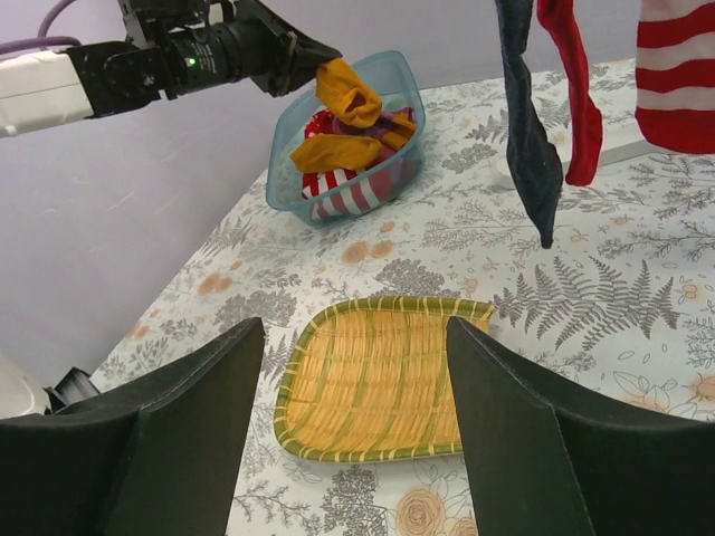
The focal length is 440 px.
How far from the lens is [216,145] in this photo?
2.783 ft

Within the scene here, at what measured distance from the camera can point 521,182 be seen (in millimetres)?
242

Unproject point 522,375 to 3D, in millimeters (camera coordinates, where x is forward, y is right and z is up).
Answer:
(94, 35, -22)

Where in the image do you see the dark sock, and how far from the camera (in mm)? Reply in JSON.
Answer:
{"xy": [527, 134], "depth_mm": 221}

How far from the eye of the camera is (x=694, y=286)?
0.342 meters

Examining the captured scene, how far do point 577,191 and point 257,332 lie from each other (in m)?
0.425

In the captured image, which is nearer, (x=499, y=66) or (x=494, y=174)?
(x=494, y=174)

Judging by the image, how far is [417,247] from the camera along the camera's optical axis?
0.526 meters

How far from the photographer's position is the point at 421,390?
38.8 cm

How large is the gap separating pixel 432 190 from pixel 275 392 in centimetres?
32.1

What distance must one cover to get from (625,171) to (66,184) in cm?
77.6

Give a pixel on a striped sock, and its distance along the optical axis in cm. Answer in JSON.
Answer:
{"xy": [676, 78], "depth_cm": 25.5}

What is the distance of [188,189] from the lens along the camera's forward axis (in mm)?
826

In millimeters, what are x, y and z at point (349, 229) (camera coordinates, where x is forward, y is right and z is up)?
(617, -12, 61)

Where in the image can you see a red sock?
[572, 89]

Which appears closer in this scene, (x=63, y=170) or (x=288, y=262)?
(x=288, y=262)

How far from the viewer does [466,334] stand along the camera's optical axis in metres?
0.126

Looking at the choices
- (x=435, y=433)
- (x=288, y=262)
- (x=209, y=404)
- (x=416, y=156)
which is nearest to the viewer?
(x=209, y=404)

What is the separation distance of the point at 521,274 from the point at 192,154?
650 millimetres

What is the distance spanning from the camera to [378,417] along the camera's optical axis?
39.6cm
